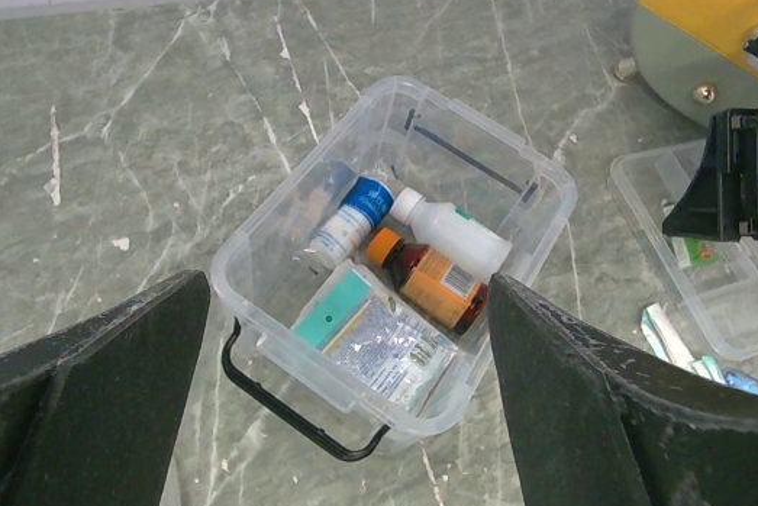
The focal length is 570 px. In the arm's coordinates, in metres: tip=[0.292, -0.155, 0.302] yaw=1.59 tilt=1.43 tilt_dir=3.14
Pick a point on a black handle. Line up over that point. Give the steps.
Black handle: pixel (306, 428)
Spot straight below the gripper: (300, 462)
Error right in the image ≈ -0.002 m
Error up in the image ≈ 0.008 m
Image right, in the arm's axes = (cos(yaw), sin(yaw)) = (cos(1.59), sin(1.59)) = (-0.019, 1.000)
Image up, in the arm's axes = (-sin(yaw), cos(yaw)) = (-1.000, -0.019)
Move = error right × image right + error up × image up = -0.002 × (-0.019, 1.000) + 0.008 × (-1.000, -0.019) = (-0.008, -0.002) m
Target = tip + move = (0.292, -0.155) + (-0.008, -0.002) = (0.284, -0.157) m
Distance to move = √((-0.008)² + (-0.002)²) = 0.008 m
Lined up before moving (within 0.02 m)? 0.008 < 0.02, so yes
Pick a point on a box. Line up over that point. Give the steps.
Box: pixel (445, 150)
Spot straight below the gripper: (300, 462)
Error right in the image ≈ 0.093 m
Error up in the image ≈ 0.224 m
Image right, in the arm's axes = (cos(yaw), sin(yaw)) = (cos(1.59), sin(1.59)) = (-0.019, 1.000)
Image up, in the arm's axes = (-sin(yaw), cos(yaw)) = (-1.000, -0.019)
Move = error right × image right + error up × image up = 0.093 × (-0.019, 1.000) + 0.224 × (-1.000, -0.019) = (-0.226, 0.089) m
Target = tip + move = (0.292, -0.155) + (-0.226, 0.089) = (0.066, -0.066) m
Distance to move = √((-0.226)² + 0.089²) = 0.243 m
Lined up before moving (within 0.02 m)? 0.243 ≥ 0.02, so no
